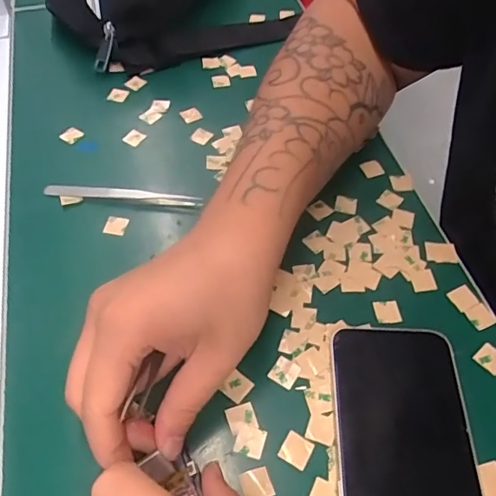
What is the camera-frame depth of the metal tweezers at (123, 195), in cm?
36.7
